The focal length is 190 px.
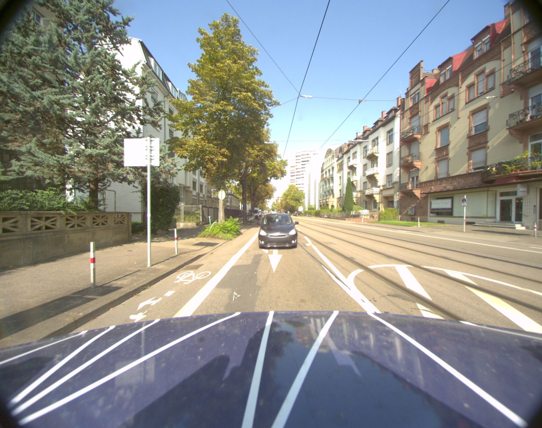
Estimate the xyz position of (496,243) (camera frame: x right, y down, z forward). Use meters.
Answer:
(12.52, 1.56, 10.60)

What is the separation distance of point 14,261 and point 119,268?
230 cm

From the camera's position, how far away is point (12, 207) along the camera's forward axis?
484 cm

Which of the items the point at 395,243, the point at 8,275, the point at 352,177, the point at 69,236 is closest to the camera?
the point at 8,275

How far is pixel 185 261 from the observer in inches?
254

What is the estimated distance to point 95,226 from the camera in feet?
23.5

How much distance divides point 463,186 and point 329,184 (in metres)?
39.8

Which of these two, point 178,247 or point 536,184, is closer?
point 178,247

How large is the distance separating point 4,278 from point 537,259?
1599 cm

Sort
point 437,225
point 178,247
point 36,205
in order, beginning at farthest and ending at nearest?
point 437,225, point 178,247, point 36,205

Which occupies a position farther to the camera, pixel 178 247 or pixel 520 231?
pixel 520 231

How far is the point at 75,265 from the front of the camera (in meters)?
5.61

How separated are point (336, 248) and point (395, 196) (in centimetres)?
2583

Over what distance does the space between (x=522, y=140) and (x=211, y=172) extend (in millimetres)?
28333

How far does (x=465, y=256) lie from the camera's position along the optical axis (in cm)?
690

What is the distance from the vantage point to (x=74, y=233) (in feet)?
20.9

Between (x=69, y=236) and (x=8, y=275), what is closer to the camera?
(x=8, y=275)

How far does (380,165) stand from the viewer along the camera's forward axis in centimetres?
3203

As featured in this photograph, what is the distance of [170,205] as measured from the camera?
1163 cm

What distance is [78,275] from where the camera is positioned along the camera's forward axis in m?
4.76

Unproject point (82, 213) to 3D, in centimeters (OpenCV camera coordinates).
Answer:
(-705, -12, 706)

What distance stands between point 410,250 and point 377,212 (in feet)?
91.0

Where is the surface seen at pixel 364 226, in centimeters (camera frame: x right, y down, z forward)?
(1078, 116, 2210)
